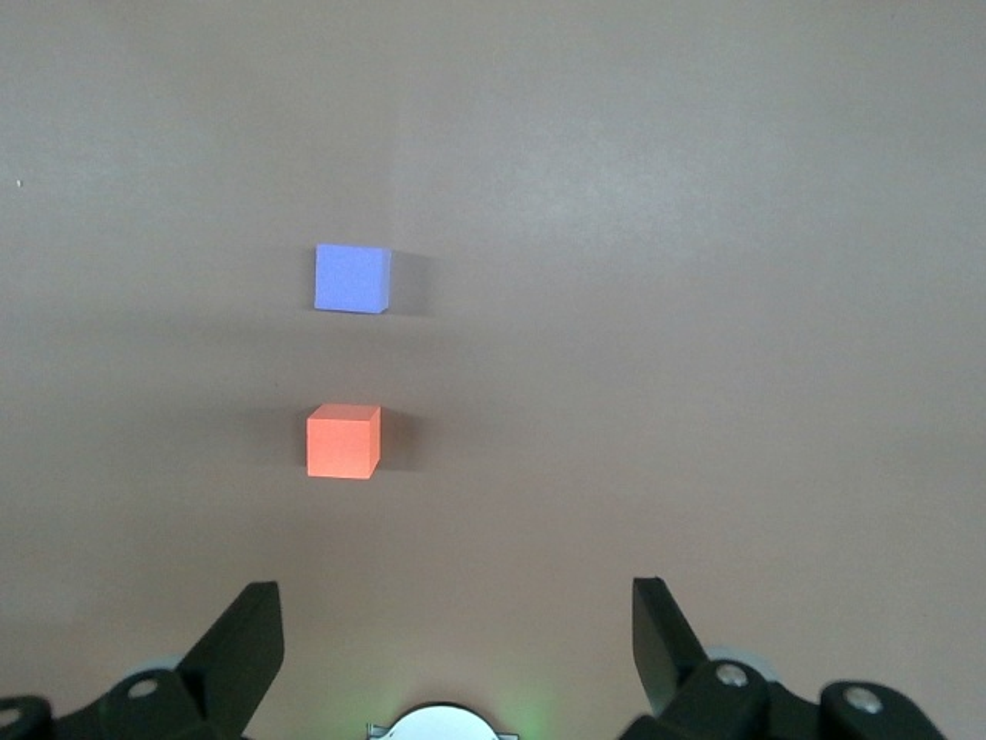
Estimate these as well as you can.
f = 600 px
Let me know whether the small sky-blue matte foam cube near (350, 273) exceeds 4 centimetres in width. yep
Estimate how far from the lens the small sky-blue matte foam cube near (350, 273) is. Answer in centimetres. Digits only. 54.8
